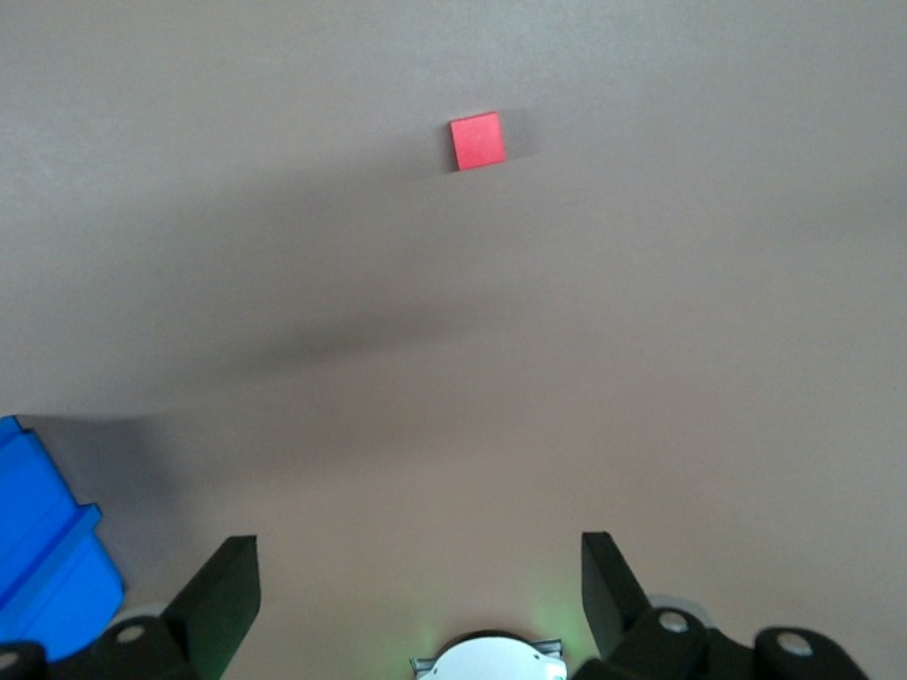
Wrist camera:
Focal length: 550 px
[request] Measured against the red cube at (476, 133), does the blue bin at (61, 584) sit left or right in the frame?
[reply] left
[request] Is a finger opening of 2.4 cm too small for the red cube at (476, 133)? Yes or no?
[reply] yes
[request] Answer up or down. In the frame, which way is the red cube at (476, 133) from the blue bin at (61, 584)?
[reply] up
